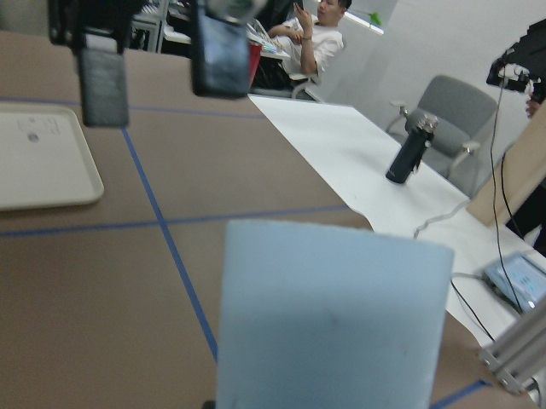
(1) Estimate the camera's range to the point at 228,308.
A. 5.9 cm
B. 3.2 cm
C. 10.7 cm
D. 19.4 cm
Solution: C. 10.7 cm
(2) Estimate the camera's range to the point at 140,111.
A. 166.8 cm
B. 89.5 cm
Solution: B. 89.5 cm
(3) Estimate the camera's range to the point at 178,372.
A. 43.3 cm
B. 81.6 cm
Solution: A. 43.3 cm
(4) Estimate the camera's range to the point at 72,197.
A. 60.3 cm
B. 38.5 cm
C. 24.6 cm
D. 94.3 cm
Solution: A. 60.3 cm
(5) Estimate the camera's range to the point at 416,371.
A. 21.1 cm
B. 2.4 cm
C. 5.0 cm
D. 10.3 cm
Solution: D. 10.3 cm
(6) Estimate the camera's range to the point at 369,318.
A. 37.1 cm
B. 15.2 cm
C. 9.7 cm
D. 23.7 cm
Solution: C. 9.7 cm
